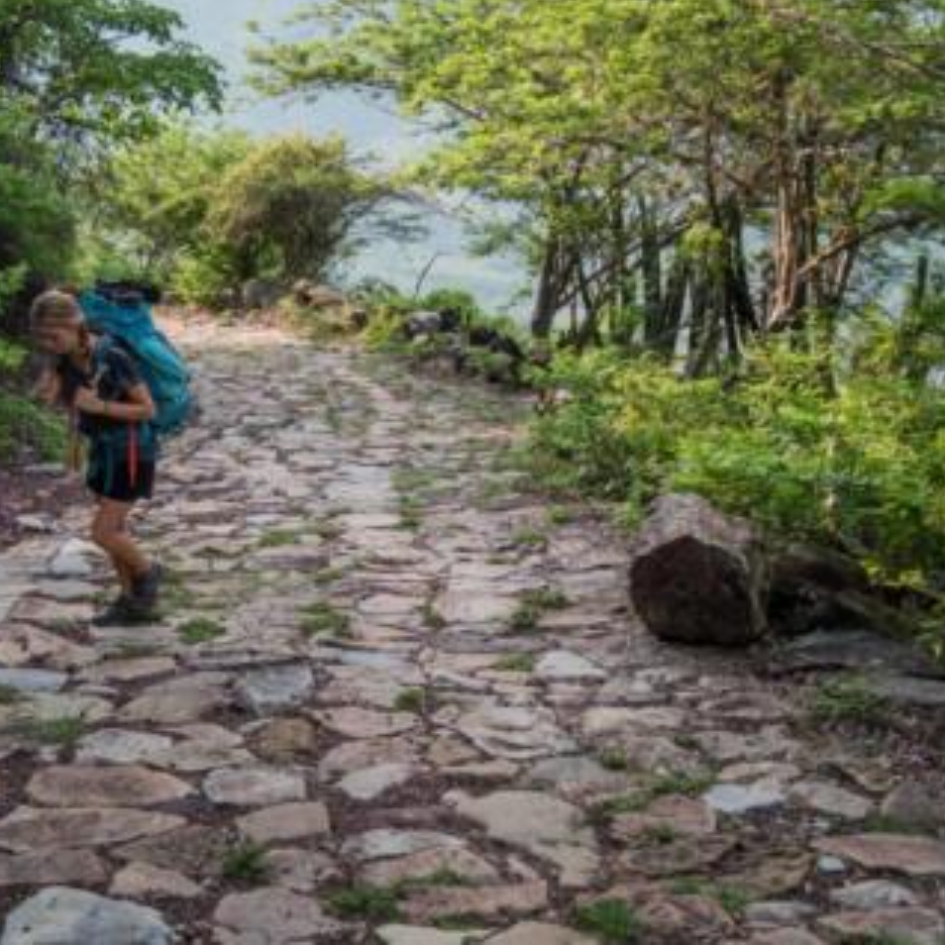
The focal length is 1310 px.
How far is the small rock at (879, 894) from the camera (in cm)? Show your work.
Edge pixels: (829, 897), (913, 892)
Physical size ≈ 23.3 cm
Size in the image = √((913 − 829)² + (897 − 892)²) = 84 px
Distance from the camera = focal length × physical size ÷ size in the image = 1310 × 23.3 ÷ 84 = 363.4 cm
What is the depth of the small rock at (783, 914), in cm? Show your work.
Edge pixels: (743, 912), (813, 912)
Physical size ≈ 19.1 cm
Size in the image = 813 − 743 = 70 px
Distance from the camera = focal length × physical size ÷ size in the image = 1310 × 19.1 ÷ 70 = 357.4 cm
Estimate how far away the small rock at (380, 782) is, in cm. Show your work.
Edge pixels: (341, 791), (413, 769)
Physical size ≈ 25.8 cm
Size in the image = √((413 − 341)² + (791 − 769)²) = 75 px
Distance from the camera = focal length × physical size ÷ size in the image = 1310 × 25.8 ÷ 75 = 450.6 cm
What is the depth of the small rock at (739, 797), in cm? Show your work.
Edge pixels: (704, 802), (786, 794)
Physical size ≈ 27.0 cm
Size in the image = √((786 − 704)² + (802 − 794)²) = 82 px
Distance from the camera = focal length × physical size ÷ size in the image = 1310 × 27.0 ÷ 82 = 431.3 cm
